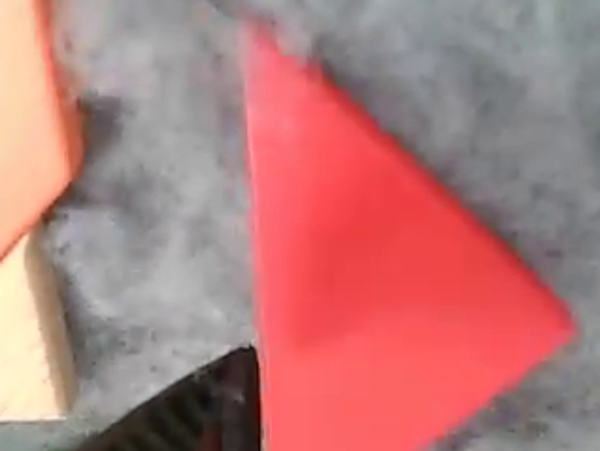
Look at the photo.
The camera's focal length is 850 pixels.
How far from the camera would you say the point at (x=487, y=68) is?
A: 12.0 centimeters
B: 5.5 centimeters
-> A
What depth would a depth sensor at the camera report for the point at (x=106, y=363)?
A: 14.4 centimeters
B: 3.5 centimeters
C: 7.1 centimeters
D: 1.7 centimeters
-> A
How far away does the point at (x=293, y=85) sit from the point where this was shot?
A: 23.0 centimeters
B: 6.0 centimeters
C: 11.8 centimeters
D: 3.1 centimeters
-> C
